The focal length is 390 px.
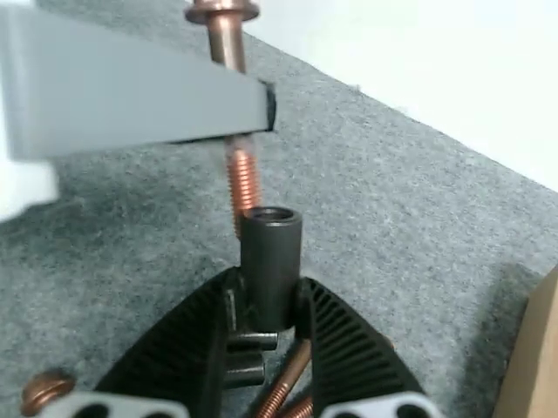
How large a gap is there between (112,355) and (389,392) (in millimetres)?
164

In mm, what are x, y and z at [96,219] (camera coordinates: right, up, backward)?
(-125, -7, -257)

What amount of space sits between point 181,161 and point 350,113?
0.686ft

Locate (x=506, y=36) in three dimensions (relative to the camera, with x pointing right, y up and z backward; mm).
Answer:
(207, 165, -375)

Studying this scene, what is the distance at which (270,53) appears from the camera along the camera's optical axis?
511 millimetres

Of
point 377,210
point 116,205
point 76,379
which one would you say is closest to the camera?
point 76,379

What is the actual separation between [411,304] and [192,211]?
0.163 meters

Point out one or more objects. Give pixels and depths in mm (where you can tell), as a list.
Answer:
- sleeve (271, 256): 118 mm
- bolt (228, 26)

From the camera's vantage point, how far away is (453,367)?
0.760 feet

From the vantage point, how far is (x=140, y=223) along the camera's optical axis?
0.861 feet

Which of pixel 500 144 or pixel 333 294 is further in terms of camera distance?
pixel 500 144

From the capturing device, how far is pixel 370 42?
455 mm

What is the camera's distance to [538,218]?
0.365 metres

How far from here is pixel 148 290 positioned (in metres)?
0.228

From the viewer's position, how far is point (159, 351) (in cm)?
8.7

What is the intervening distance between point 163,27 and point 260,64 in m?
0.138

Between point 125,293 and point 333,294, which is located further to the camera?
point 125,293

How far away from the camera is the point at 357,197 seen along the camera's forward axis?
0.331 metres
